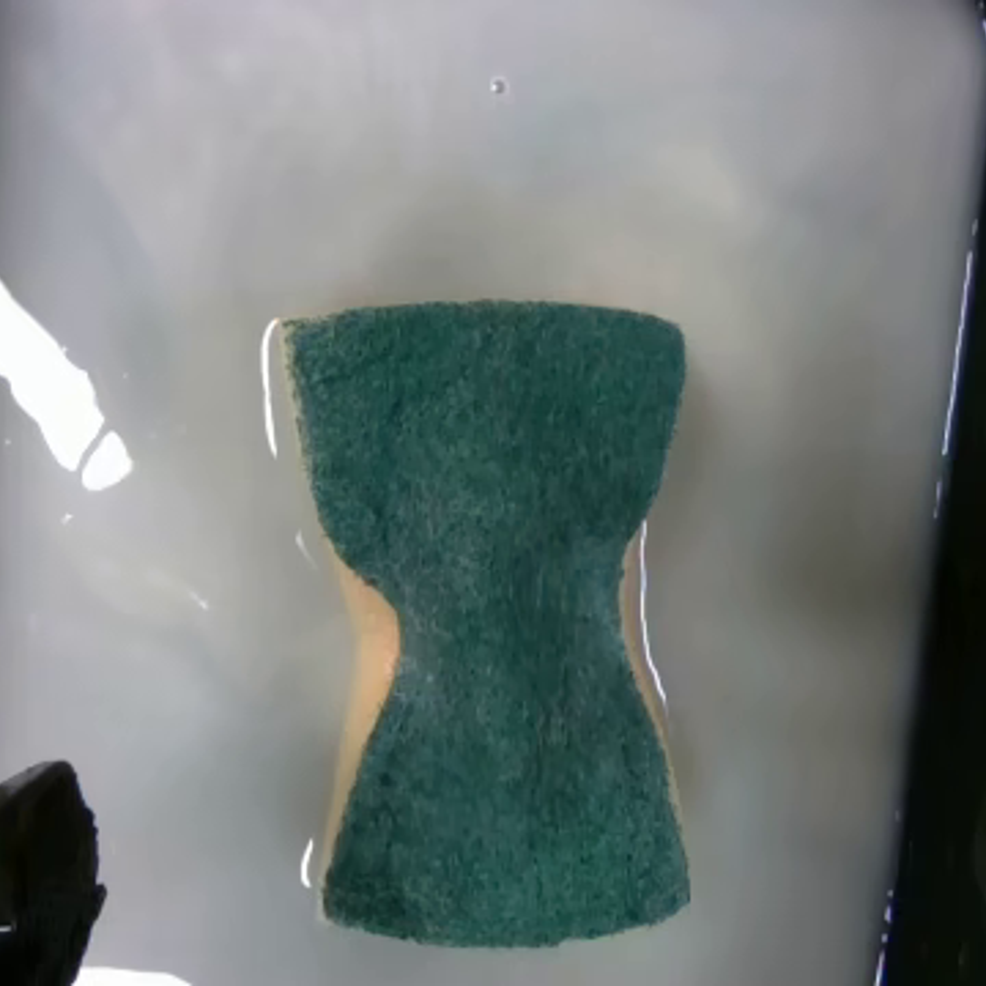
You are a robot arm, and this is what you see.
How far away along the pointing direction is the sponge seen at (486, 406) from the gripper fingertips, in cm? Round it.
Approximately 4 cm.
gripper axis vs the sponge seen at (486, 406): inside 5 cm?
Yes.
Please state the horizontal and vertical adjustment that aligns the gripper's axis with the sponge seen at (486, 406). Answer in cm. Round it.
Left 1 cm, then up 3 cm.
